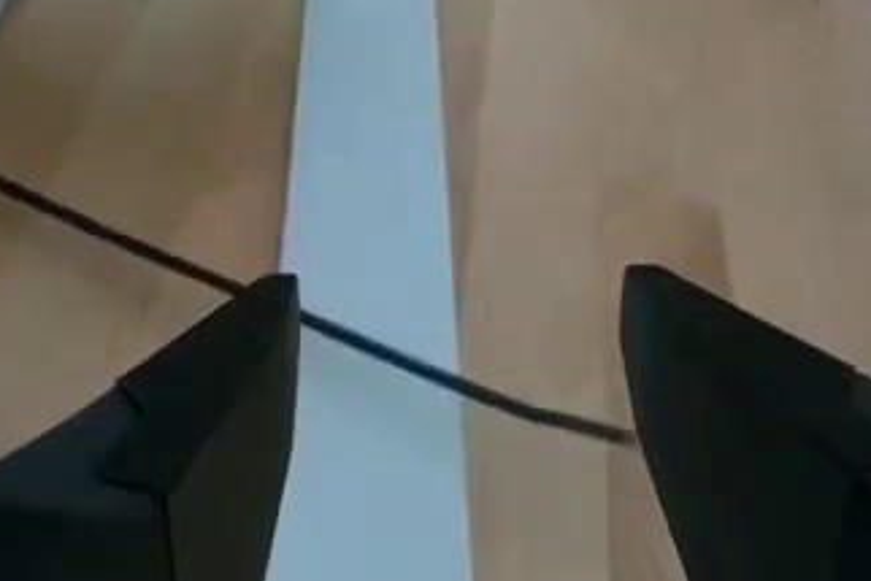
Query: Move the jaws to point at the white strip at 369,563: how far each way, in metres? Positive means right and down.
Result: (-0.011, +0.103)
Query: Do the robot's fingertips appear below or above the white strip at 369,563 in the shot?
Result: above
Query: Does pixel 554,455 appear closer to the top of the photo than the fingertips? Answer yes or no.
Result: no
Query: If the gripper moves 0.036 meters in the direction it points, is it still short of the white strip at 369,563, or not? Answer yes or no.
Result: yes
